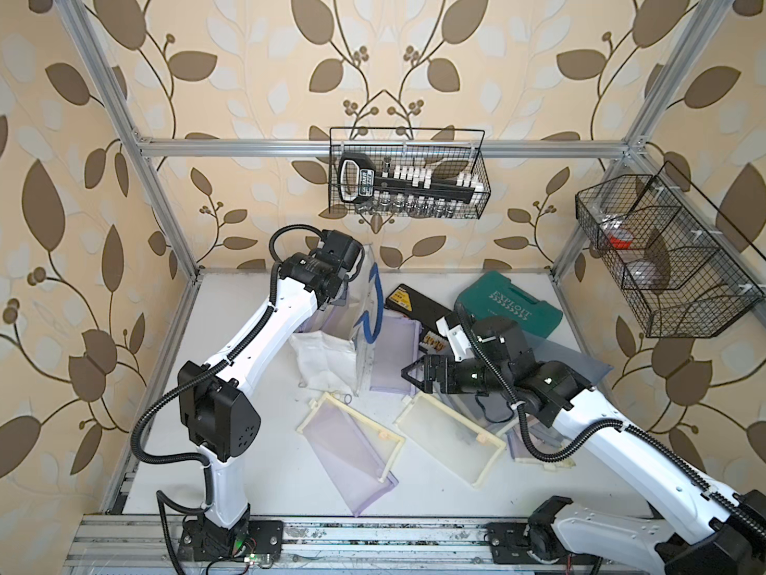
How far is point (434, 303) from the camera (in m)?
1.138
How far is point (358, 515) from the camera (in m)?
0.787
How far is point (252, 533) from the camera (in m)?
0.761
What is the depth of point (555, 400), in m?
0.505
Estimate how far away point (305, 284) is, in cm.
56.8
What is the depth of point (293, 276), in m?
0.586
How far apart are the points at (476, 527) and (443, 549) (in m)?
0.085
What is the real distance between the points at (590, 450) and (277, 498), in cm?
64.5
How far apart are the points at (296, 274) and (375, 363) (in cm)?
49.5
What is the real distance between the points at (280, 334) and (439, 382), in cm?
29.2
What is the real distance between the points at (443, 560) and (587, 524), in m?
0.287
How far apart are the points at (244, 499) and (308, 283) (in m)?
0.391
